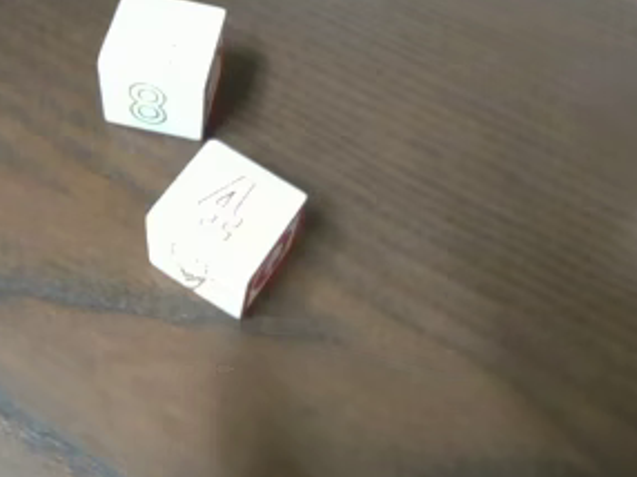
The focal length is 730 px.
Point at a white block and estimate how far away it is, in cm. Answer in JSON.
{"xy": [223, 221], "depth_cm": 17.5}
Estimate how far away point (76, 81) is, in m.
0.23
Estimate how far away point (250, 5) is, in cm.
25.3
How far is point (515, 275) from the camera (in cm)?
21.5
